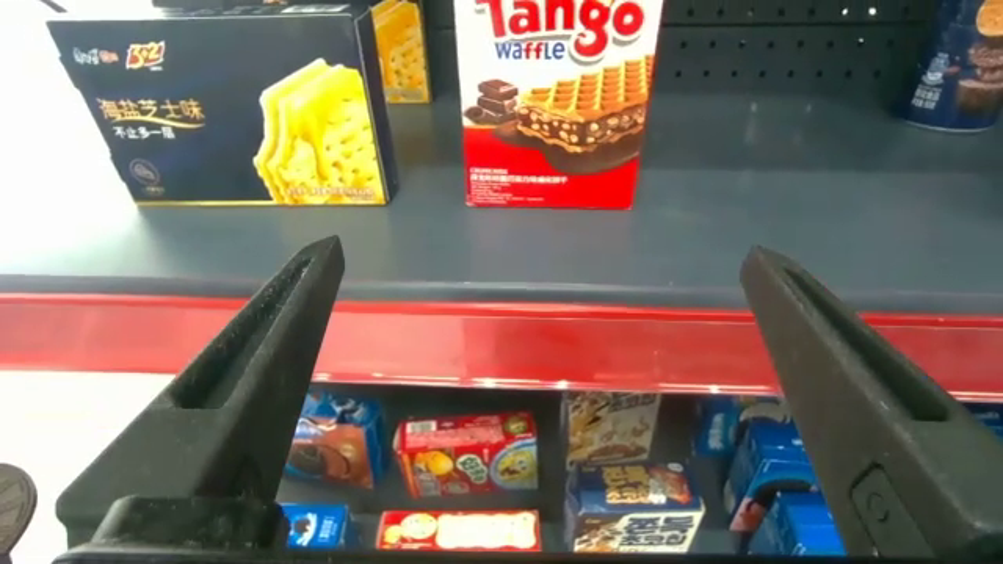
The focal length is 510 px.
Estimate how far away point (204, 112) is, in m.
0.279
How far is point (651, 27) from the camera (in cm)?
23.7
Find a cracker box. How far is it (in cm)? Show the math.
Pixel: (235, 107)
Edges: (91, 113), (384, 104)
Size in pixels = √((384 - 91)² + (113 - 104)²) = 293 px
Actual size ≈ 16.8 cm
Depth = focal length · actual size / size in pixels = 510 · 16.8 / 293 = 29.2 cm
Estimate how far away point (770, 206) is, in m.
0.308
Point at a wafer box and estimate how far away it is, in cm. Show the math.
Pixel: (557, 97)
Edges: (461, 104), (649, 104)
Size in pixels = 649 - 461 = 188 px
Actual size ≈ 9.6 cm
Depth = focal length · actual size / size in pixels = 510 · 9.6 / 188 = 26.0 cm
